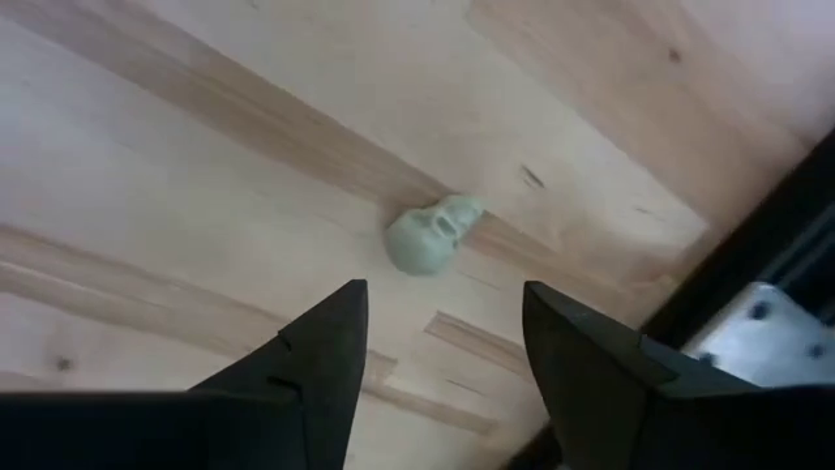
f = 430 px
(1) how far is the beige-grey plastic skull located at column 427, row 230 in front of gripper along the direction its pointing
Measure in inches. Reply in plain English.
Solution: 1.5 inches from the fingertips.
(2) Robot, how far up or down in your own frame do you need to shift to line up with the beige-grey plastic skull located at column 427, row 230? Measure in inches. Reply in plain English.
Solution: Shift 0.2 inches up to line up.
